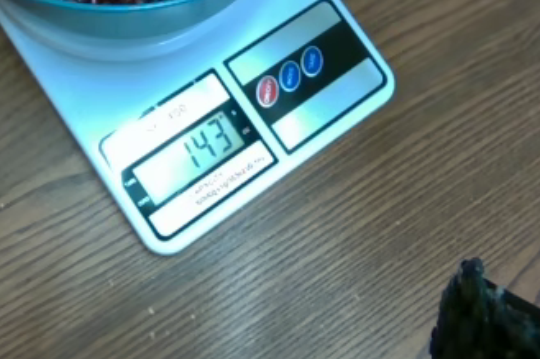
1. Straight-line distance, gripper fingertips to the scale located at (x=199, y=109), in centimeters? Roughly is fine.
17 cm
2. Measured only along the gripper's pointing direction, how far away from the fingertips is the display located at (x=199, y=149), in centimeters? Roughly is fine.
15 cm
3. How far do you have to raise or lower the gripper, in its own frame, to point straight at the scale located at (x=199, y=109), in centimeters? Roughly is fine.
4 cm down
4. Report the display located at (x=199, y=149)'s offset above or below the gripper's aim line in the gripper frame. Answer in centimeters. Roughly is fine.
6 cm down
